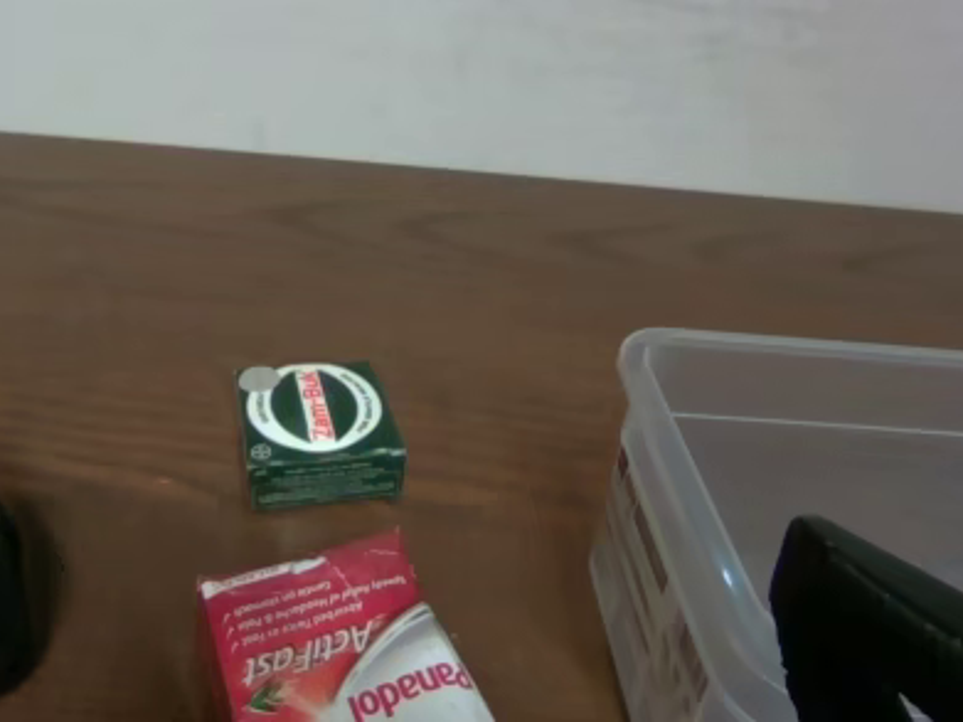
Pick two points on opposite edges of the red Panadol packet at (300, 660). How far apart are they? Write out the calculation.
True size ≈ 6.6 cm
Opposite edges: (218, 682), (438, 626)
Size in pixels = √((438 - 218)² + (682 - 626)²) = 227 px
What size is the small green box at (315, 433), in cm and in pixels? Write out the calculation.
True size ≈ 6.4 cm
Opposite edges: (241, 440), (396, 426)
Size in pixels = √((396 - 241)² + (440 - 426)²) = 156 px
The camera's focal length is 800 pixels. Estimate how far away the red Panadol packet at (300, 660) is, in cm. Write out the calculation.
Depth = focal length × true size / size in pixels = 800 × 6.6 / 227 = 23.3 cm
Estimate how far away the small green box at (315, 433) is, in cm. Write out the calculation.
Depth = focal length × true size / size in pixels = 800 × 6.4 / 156 = 32.8 cm
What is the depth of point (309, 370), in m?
0.35
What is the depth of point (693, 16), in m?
0.56
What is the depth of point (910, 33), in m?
0.57
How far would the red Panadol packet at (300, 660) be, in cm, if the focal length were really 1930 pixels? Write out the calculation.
Depth = focal length × true size / size in pixels = 1930 × 6.6 / 227 = 56.1 cm
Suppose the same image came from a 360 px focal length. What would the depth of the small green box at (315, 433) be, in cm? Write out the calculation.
Depth = focal length × true size / size in pixels = 360 × 6.4 / 156 = 14.8 cm
